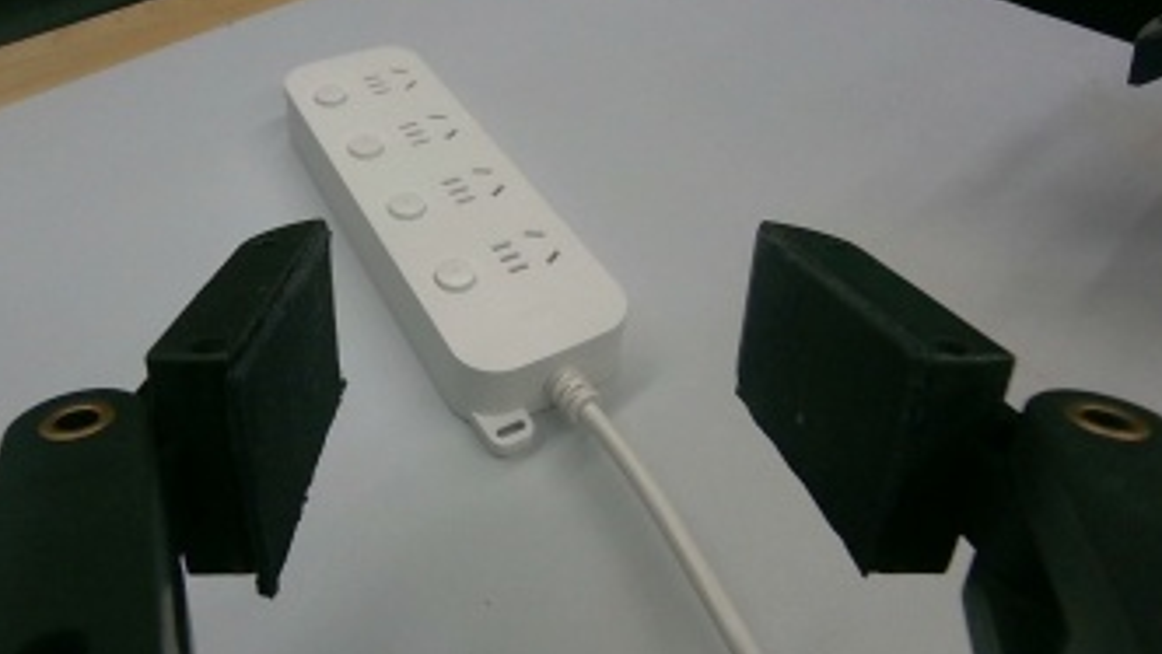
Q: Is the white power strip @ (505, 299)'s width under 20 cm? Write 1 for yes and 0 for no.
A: 1
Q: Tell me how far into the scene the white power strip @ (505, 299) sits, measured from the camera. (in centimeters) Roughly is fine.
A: 27 cm
